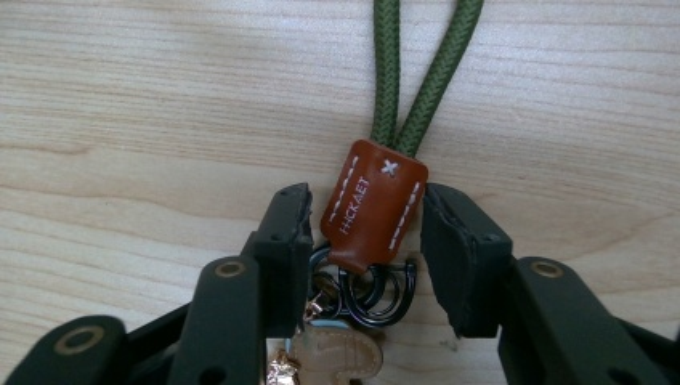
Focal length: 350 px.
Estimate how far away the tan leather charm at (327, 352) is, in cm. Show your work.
True size ≈ 3.2 cm
Edges: (289, 352), (380, 352)
Size in pixels = 380 - 289 = 91 px
Depth = focal length * true size / size in pixels = 350 * 3.2 / 91 = 12.3 cm
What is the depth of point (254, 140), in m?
0.12
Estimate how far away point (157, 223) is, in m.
0.12
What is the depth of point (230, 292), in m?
0.06
